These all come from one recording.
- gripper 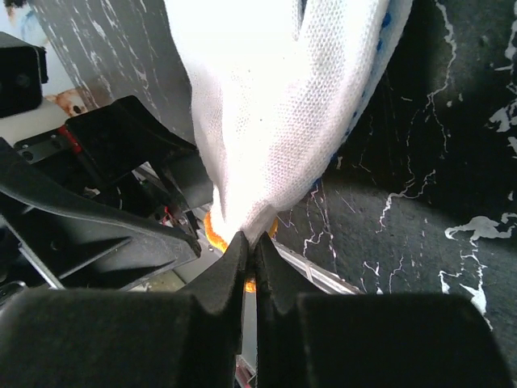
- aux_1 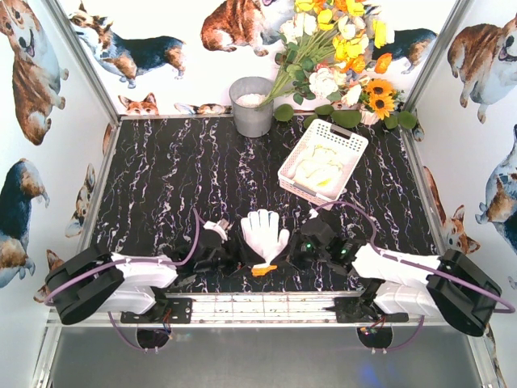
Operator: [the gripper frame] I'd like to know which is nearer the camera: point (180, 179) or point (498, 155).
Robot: point (498, 155)
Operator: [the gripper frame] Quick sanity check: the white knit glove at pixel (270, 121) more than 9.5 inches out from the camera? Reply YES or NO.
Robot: NO
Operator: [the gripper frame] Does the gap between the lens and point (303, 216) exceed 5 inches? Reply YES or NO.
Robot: YES
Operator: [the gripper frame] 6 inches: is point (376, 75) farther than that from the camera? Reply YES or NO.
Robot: NO
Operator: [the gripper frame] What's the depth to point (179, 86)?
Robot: 9.4 inches
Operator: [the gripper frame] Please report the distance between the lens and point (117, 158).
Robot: 8.9 inches
